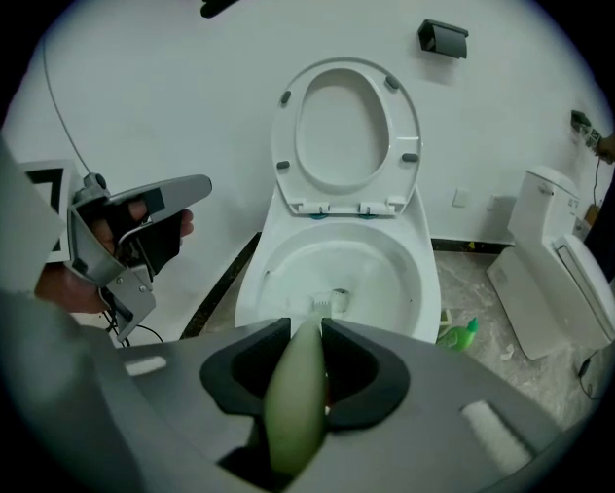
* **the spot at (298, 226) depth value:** 41.0 cm.
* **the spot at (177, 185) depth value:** 10.2 cm.
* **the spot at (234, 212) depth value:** 84.7 cm.
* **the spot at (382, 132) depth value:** 26.9 cm.
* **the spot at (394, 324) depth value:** 25.4 cm.
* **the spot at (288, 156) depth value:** 35.6 cm.
